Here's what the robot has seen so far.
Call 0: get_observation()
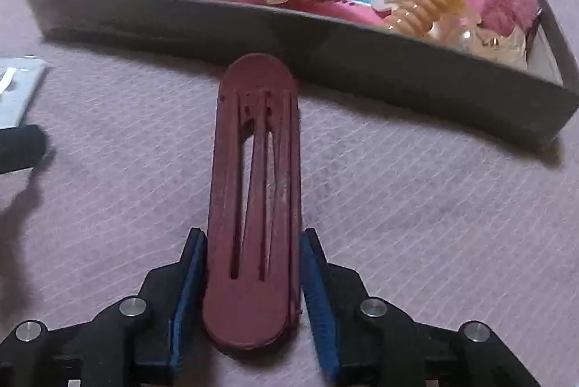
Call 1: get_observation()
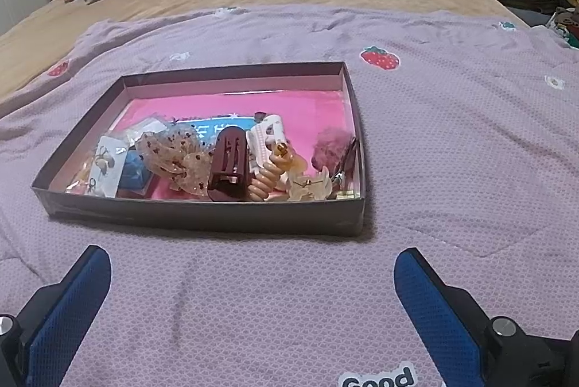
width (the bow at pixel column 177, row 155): 0.07 m
